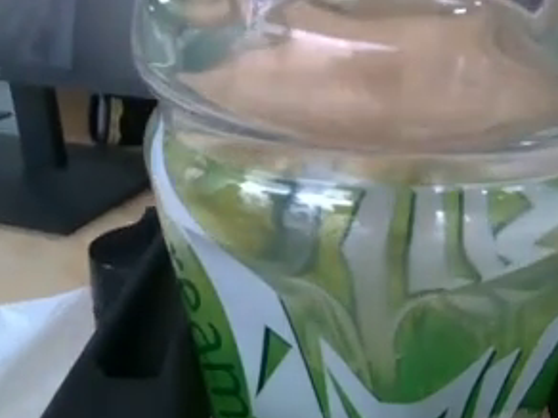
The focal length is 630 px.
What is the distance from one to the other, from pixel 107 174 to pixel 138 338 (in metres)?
0.52

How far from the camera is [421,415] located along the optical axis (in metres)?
0.08

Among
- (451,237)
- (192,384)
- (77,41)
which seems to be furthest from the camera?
(77,41)

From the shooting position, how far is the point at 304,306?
0.238 feet

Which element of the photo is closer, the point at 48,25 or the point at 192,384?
the point at 192,384

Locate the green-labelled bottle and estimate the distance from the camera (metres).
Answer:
[398,270], 0.068 metres

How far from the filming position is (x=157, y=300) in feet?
0.32

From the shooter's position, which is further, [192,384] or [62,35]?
[62,35]

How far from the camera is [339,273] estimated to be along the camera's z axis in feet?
0.23

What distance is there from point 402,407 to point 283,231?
28mm

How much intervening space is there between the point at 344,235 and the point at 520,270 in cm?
2.1

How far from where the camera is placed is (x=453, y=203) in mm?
66

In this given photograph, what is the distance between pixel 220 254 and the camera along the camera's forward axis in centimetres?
7.5

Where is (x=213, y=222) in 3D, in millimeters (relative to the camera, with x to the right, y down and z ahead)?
(-8, 2, 74)

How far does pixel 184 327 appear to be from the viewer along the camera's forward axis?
91 mm

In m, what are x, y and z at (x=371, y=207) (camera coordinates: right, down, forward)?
(0.010, 0.000, 0.067)

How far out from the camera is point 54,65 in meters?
0.53

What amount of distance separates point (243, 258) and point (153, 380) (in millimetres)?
23
